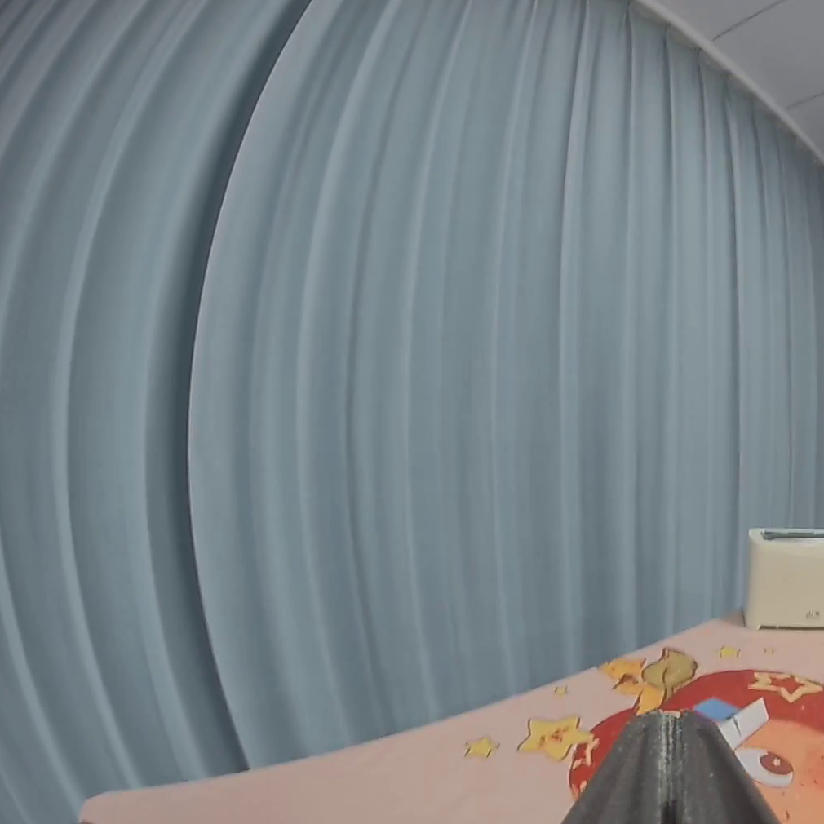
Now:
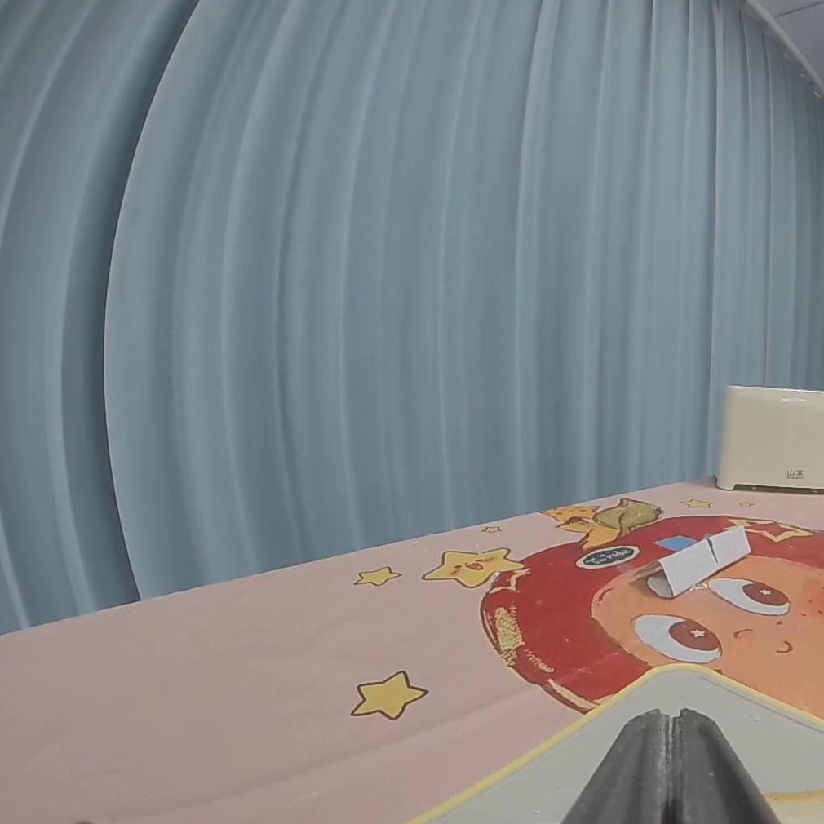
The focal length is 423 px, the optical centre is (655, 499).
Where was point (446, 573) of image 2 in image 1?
[535, 745]
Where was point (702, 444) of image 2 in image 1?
[733, 552]
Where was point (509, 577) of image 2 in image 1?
[584, 749]
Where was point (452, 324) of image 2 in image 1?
[503, 462]
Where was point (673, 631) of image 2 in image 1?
hidden
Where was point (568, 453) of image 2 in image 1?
[609, 567]
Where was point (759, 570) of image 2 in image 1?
[773, 738]
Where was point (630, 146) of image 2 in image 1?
[655, 270]
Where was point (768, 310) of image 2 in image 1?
[792, 405]
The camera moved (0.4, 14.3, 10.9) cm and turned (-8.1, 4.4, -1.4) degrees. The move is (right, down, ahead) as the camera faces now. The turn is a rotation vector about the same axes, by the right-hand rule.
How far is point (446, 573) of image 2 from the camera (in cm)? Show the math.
In image 1: (535, 745)
Lens distortion: too large to triangulate
Estimated depth ≈ 33.0 cm
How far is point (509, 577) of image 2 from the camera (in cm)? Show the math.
In image 1: (584, 749)
Lens distortion: too large to triangulate
Estimated depth ≈ 33.0 cm
